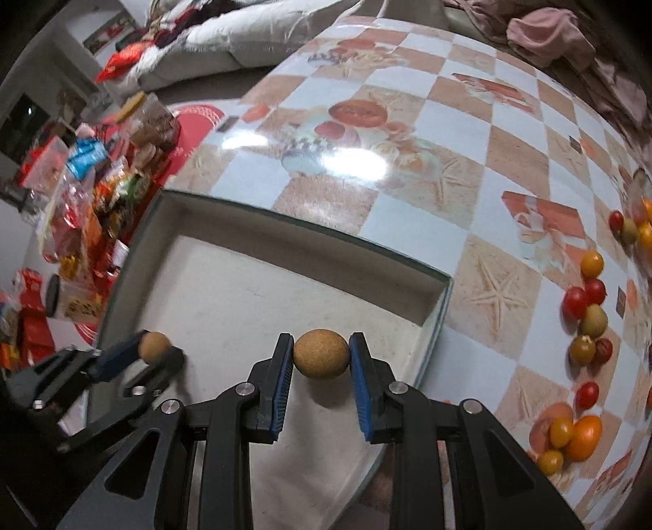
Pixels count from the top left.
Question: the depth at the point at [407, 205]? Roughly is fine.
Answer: About 155 millimetres

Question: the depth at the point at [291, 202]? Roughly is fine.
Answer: About 172 millimetres

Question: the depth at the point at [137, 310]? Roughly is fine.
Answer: About 172 millimetres

